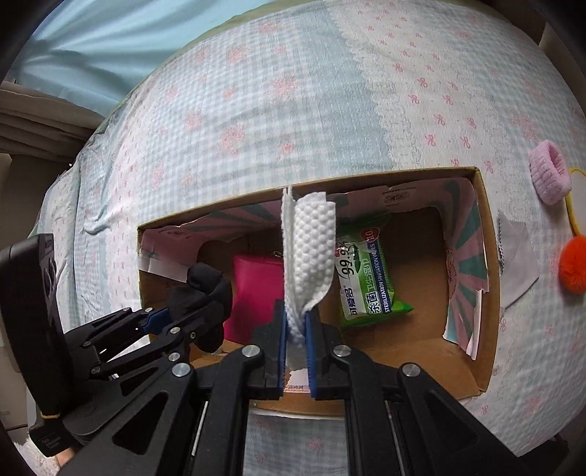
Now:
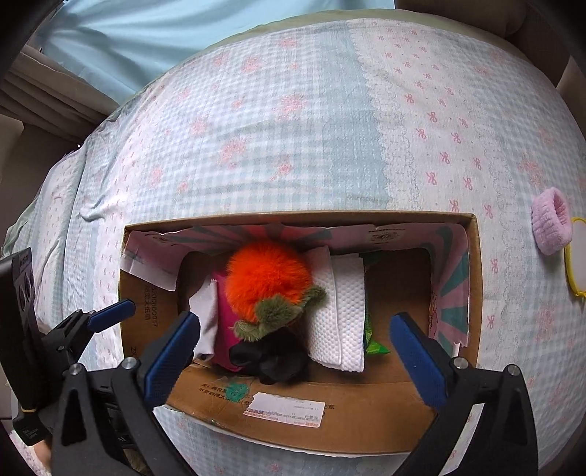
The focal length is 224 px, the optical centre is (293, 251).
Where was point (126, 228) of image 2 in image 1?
[140, 228]
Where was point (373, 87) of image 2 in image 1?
[360, 60]
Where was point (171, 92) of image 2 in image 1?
[158, 93]
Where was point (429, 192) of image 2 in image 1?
[430, 154]
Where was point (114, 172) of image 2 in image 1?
[113, 181]
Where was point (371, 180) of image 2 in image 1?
[373, 148]
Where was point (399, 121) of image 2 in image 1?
[391, 90]
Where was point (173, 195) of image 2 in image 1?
[178, 191]
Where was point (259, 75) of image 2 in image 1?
[245, 63]
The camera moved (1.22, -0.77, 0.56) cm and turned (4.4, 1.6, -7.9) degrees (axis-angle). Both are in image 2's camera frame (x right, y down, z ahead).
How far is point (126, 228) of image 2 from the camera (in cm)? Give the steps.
Match in image 1: (140, 228)
Lens distortion: too large to triangulate
Depth by eye: about 19.3 cm
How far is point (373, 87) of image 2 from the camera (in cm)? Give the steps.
Match in image 1: (360, 60)
Lens distortion: too large to triangulate
Depth by eye: about 23.4 cm
